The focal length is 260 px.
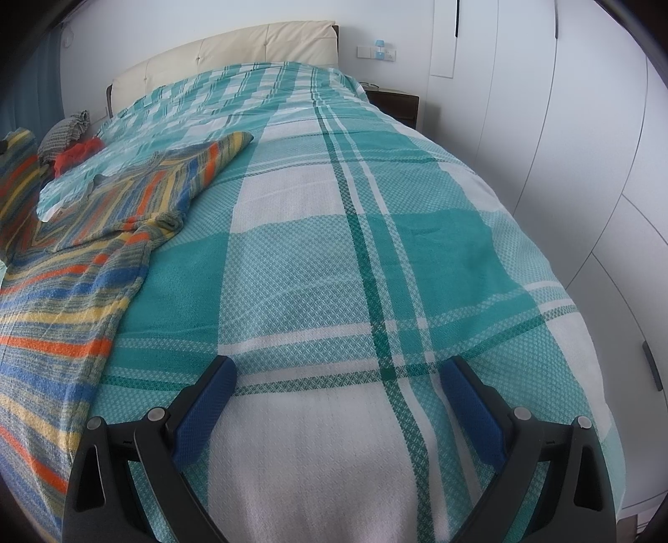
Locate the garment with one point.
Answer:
[63, 293]

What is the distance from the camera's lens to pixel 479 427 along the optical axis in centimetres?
6.5

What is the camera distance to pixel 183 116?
2.447 feet

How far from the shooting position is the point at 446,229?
14.4 cm

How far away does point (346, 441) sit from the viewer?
0.244 ft

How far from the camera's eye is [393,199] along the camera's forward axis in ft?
0.53

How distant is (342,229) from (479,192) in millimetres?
127

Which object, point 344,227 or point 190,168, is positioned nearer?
point 344,227

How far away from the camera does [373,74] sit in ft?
4.11

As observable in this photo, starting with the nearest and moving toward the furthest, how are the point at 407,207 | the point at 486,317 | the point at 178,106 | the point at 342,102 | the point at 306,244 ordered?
the point at 486,317, the point at 306,244, the point at 407,207, the point at 342,102, the point at 178,106

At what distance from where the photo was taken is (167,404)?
81mm

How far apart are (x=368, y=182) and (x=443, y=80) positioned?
1.59 m

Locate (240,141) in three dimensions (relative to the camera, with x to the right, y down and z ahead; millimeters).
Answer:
(-102, -150, 225)

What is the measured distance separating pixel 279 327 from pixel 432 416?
0.231ft

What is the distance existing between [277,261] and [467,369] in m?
0.10

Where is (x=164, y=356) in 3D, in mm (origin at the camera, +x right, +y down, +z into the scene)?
(-78, 32, 94)

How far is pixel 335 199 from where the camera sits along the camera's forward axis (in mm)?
160

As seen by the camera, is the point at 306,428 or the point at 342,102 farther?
the point at 342,102
